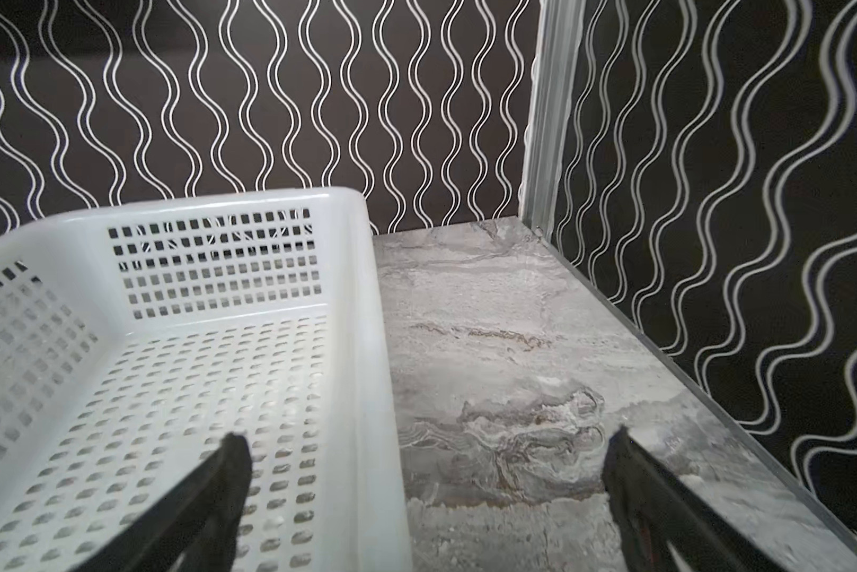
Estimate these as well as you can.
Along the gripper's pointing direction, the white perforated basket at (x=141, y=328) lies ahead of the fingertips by 18.0 centimetres.
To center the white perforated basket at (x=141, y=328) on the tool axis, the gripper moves 23.7 centimetres left and 10.1 centimetres down.
